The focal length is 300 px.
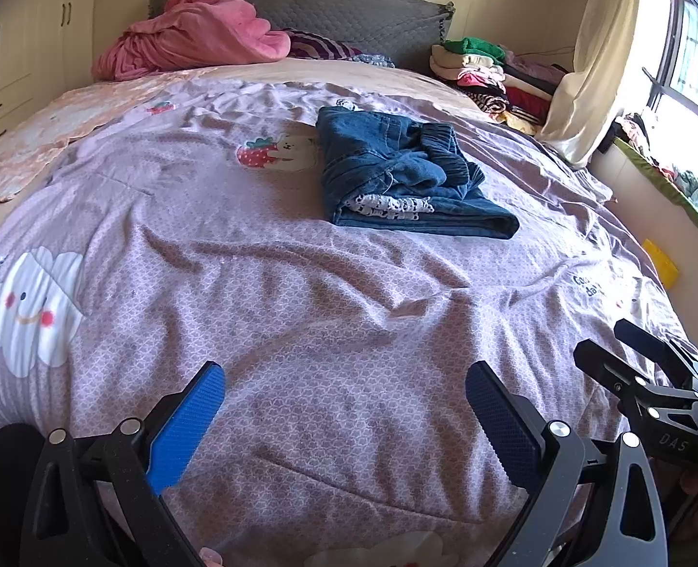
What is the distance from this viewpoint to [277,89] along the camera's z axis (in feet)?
1.655

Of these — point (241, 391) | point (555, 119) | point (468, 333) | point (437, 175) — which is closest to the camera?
point (241, 391)

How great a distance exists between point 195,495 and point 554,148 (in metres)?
1.914

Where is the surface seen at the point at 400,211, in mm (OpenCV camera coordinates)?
(39, -54, 220)

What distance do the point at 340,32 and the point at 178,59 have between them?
1124 mm

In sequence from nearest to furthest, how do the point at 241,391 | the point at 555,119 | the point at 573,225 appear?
the point at 241,391 < the point at 573,225 < the point at 555,119

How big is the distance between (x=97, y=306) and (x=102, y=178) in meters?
0.180

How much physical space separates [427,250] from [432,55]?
2084 millimetres

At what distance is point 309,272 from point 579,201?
0.480 metres

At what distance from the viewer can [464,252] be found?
0.732 feet

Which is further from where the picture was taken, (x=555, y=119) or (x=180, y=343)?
(x=555, y=119)

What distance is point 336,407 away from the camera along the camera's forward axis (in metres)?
0.136

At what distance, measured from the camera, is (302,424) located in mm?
129

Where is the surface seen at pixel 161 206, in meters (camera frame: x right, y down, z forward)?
(-0.153, -0.063, 0.203)

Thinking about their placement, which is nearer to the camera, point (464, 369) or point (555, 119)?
point (464, 369)

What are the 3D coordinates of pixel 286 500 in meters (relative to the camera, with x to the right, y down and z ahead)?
(-0.028, 0.099, 0.108)

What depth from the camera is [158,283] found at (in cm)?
15.4

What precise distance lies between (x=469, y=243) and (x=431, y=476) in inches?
7.09

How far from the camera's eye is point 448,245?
0.747ft

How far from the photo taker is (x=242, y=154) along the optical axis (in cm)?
27.9

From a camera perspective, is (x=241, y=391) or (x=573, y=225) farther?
(x=573, y=225)

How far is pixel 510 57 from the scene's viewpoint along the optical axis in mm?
1264

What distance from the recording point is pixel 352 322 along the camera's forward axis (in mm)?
151
